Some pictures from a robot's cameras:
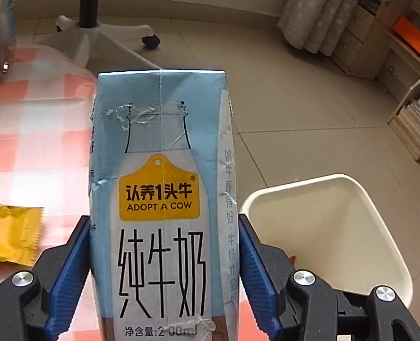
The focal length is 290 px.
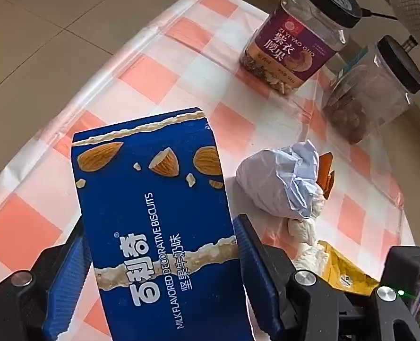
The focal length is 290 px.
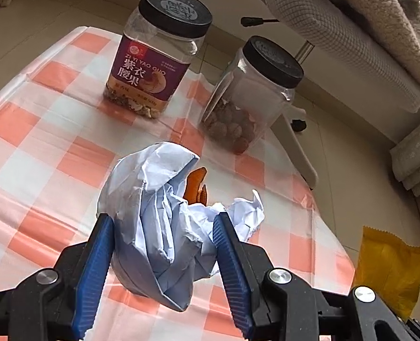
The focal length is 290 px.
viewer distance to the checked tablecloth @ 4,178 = 0.261 meters.
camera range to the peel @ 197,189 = 0.357 meters.
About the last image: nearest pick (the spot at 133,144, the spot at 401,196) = The spot at 133,144.
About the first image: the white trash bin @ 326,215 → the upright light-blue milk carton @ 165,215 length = 0.393 meters.
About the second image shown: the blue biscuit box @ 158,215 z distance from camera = 0.102 meters.
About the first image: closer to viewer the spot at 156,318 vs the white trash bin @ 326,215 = The spot at 156,318.
